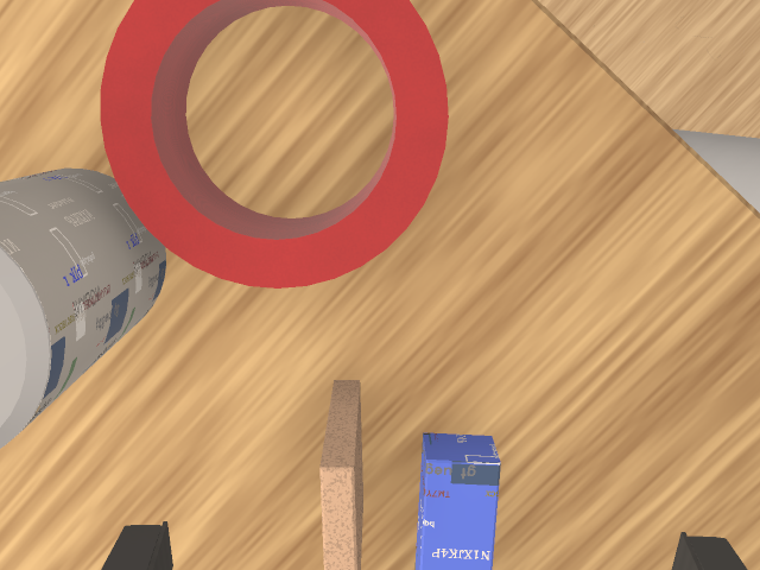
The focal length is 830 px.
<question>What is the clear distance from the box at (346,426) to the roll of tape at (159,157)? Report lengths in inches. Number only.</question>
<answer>1.9</answer>
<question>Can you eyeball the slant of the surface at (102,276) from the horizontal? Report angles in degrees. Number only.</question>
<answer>90</answer>
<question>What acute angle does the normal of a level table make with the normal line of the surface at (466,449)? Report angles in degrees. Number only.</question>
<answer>90</answer>
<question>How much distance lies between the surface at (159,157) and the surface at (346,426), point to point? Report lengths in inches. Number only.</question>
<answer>4.2</answer>
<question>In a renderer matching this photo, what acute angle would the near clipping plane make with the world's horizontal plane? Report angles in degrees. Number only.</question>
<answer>13</answer>
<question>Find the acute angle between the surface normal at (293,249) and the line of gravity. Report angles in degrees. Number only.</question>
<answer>0</answer>
